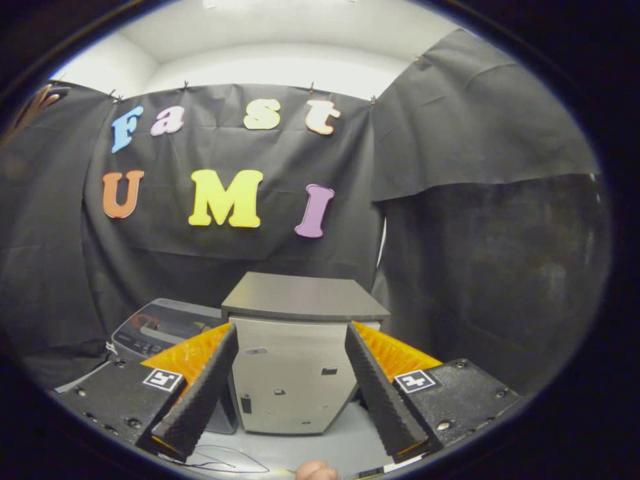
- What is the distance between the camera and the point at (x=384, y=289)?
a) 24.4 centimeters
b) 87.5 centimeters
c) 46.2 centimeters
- b
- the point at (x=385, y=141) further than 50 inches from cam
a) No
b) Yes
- a
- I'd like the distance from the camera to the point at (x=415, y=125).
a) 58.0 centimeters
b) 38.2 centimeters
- a
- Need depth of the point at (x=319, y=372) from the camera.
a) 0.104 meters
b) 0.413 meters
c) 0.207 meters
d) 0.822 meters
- b
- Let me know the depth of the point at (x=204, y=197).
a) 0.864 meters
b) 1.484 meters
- a
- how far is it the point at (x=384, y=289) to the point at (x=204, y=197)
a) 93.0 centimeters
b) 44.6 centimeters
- a
